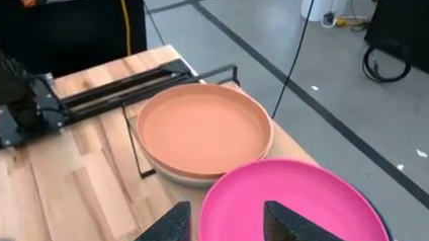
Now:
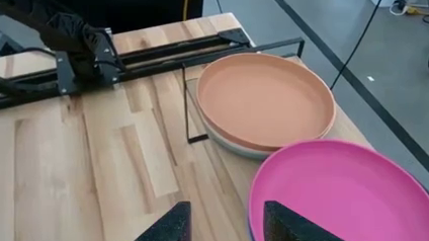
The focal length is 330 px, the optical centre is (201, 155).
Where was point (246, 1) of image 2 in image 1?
[188, 29]
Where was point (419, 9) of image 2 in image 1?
[346, 20]
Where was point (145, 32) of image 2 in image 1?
[87, 73]
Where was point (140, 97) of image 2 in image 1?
[88, 139]
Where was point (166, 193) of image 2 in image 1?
[125, 233]
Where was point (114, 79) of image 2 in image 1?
[59, 124]
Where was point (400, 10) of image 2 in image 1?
[330, 23]
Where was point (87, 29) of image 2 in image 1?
[28, 76]
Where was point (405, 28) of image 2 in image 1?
[337, 38]
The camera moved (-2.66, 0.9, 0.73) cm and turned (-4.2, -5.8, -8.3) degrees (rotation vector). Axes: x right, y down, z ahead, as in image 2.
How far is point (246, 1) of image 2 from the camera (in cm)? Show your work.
In image 1: (188, 29)
Lens distortion: small
With the camera's turn undone = (188, 29) rotated by (4.2, 5.8, 8.3) degrees = (242, 2)
Disparity in x = 242 - 246 = -4 px, too small to triangulate
Estimated depth ≈ 259.6 cm
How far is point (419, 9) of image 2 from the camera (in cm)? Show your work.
In image 1: (346, 20)
Lens distortion: small
With the camera's turn undone = (346, 20) rotated by (4.2, 5.8, 8.3) degrees = (415, 10)
Disparity in x = 415 - 419 = -4 px, too small to triangulate
Estimated depth ≈ 243.4 cm
